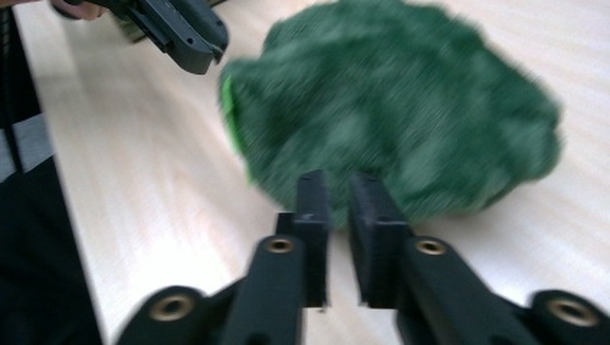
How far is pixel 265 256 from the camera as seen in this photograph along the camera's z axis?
0.065m

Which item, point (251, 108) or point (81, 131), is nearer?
point (251, 108)

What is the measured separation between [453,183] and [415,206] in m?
0.015

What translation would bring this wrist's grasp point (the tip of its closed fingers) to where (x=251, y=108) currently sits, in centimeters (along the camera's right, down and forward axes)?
(-2.8, -3.0, 0.2)

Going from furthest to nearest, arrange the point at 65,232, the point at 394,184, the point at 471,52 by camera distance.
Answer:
the point at 65,232 > the point at 471,52 > the point at 394,184

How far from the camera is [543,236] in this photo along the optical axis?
0.503 ft

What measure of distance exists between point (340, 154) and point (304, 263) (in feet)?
0.166

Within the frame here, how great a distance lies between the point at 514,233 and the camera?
0.512 ft

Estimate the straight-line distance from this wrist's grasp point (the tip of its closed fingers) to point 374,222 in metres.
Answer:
0.043

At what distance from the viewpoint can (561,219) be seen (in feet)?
0.514

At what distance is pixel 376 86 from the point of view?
12.9 cm

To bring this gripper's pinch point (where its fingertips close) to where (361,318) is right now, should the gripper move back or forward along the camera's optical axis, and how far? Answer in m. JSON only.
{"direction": "forward", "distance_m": 0.032}

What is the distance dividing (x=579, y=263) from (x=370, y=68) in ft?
0.438

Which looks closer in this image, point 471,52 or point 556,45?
point 471,52

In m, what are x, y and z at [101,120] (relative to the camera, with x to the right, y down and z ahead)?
(-0.168, -0.043, 0.256)

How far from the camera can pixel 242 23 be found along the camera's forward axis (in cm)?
30.9

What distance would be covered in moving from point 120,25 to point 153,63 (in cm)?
6.1

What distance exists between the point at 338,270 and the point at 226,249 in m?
0.063

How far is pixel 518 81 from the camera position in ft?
0.423

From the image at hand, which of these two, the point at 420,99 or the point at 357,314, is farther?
the point at 357,314

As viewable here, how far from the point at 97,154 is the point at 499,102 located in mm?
258

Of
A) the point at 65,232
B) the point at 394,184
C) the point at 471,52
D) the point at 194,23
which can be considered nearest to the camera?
the point at 394,184

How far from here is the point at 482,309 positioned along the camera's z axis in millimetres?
50

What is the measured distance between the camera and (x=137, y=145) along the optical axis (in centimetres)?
23.2

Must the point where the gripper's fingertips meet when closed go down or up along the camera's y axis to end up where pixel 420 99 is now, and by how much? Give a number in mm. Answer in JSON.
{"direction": "up", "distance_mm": 35}

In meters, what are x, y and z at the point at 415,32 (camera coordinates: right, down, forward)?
(0.048, -0.060, 0.134)

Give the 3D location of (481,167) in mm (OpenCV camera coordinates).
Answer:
(63, -2, 112)
